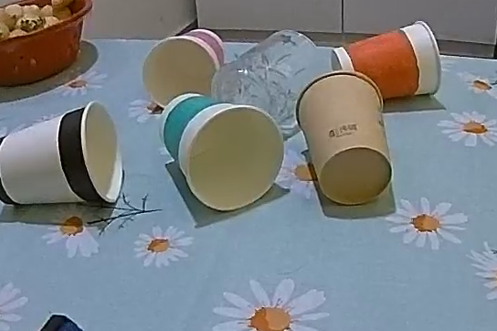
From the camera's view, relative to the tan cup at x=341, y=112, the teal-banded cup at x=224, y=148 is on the left.
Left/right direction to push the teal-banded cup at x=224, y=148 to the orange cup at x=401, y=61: right.
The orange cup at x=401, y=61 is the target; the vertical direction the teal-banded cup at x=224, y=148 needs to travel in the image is up.
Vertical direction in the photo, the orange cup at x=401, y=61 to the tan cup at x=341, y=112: down.
